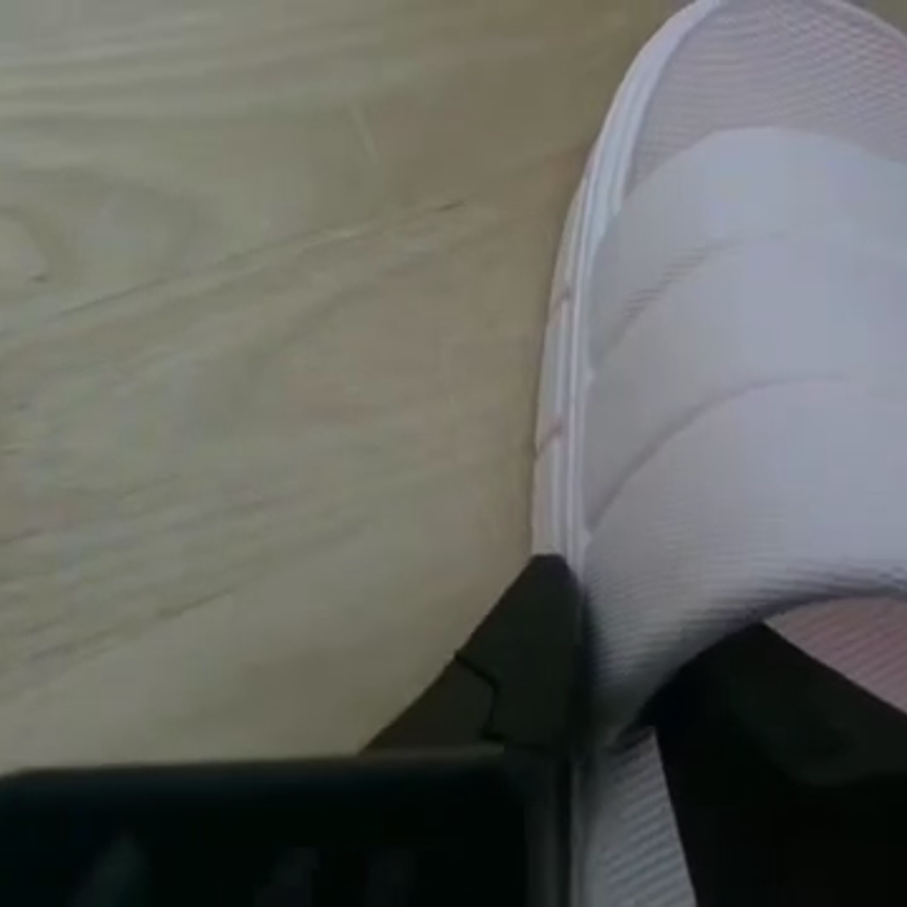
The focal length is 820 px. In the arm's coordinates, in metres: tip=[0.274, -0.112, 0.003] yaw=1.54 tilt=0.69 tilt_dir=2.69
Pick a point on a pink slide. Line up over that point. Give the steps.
Pink slide: pixel (810, 180)
Spot straight below the gripper: (625, 604)
Gap right in the image ~ 0.043 m
Gap up in the image ~ 0.079 m
Image right, in the arm's axes = (cos(yaw), sin(yaw)) = (cos(1.54), sin(1.54)) = (0.031, 1.000)
Image up, in the arm's axes = (-sin(yaw), cos(yaw)) = (-1.000, 0.031)
Move = gap right * image right + gap up * image up = 0.043 * (0.031, 1.000) + 0.079 * (-1.000, 0.031) = (-0.078, 0.045) m
New position = tip + move = (0.274, -0.112) + (-0.078, 0.045) = (0.196, -0.067) m
Length of the move = sqrt((-0.078)**2 + 0.045**2) = 0.090 m
Already lined up (within 0.02 m)? 0.090 >= 0.02, so no
